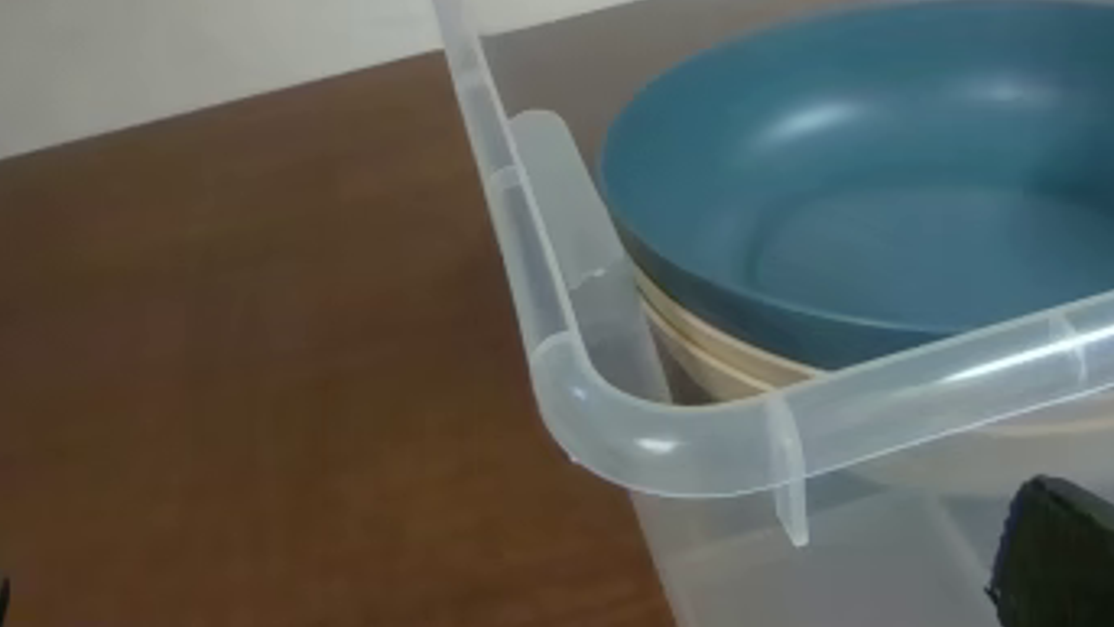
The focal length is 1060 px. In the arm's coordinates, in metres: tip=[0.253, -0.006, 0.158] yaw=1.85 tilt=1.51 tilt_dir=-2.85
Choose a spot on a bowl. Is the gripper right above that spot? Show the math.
Bowl: pixel (911, 167)
Where the gripper would land: below the picture
Offset right in the picture ≈ 0.115 m
Offset up in the picture ≈ 0.254 m
Picture right, in the arm's axes = (cos(yaw), sin(yaw)) = (cos(1.85), sin(1.85)) = (-0.276, 0.961)
Picture up, in the arm's axes = (-sin(yaw), cos(yaw)) = (-0.961, -0.276)
Move = offset right × picture right + offset up × picture up = 0.115 × (-0.276, 0.961) + 0.254 × (-0.961, -0.276) = (-0.276, 0.040) m
Target = tip + move = (0.253, -0.006) + (-0.276, 0.040) = (-0.023, 0.034) m
Length of the move = √((-0.276)² + 0.040²) = 0.279 m
Lined up (within 0.02 m)? 0.279 ≥ 0.02, so no
